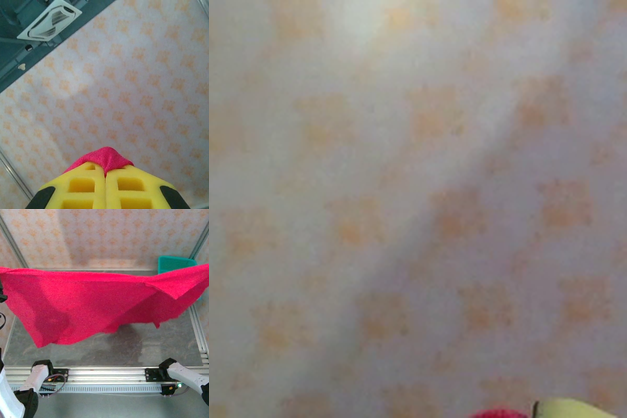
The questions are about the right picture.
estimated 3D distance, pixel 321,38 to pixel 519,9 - 16.9 cm
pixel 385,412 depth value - 79.5 cm
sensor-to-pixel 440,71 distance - 70.0 cm
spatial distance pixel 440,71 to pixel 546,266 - 20.0 cm
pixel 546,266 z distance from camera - 74.3 cm
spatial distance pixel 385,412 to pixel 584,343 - 19.7 cm
